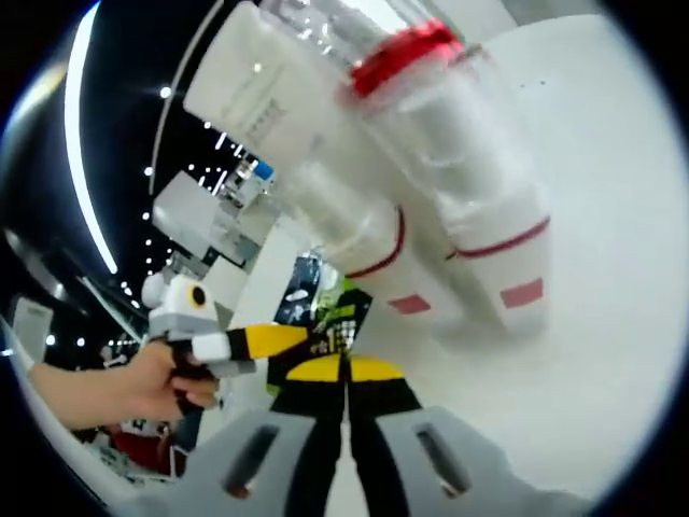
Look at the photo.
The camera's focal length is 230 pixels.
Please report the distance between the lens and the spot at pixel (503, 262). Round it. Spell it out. Five centimetres
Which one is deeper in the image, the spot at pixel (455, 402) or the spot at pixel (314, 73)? The spot at pixel (455, 402)
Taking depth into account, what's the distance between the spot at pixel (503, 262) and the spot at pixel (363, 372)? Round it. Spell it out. Eight centimetres
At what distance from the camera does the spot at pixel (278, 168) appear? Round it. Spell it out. Eight centimetres
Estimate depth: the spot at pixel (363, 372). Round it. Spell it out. Nine centimetres
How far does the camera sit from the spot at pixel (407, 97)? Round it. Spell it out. Four centimetres
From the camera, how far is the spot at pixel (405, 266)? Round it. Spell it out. Eight centimetres
